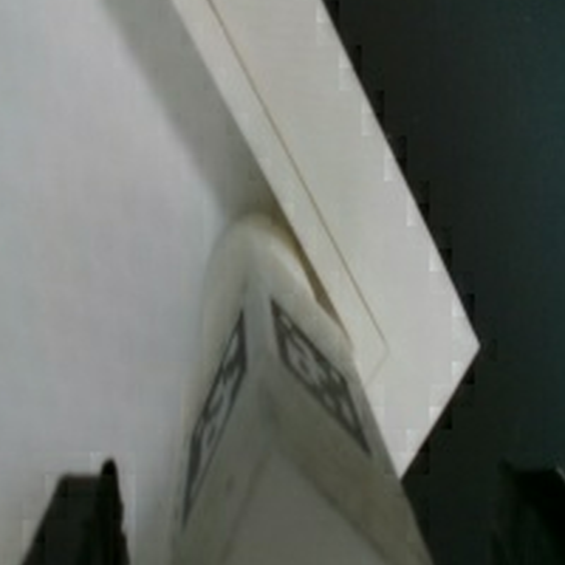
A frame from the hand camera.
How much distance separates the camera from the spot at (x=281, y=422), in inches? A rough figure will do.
2 in.

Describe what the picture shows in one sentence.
A blurry close-up shows a pale object with black-and-white square markers on its sides, touching a white straight-edged piece, with a dark area on the right.

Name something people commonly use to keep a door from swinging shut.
A doorstop

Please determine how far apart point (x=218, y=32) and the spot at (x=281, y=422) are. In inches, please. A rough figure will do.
3 in.

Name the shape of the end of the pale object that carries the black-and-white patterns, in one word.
Rounded

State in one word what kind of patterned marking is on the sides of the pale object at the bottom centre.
Tags

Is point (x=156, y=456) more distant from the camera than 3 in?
Yes.

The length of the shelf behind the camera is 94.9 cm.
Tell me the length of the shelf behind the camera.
The shelf behind the camera is 94.9 cm long.

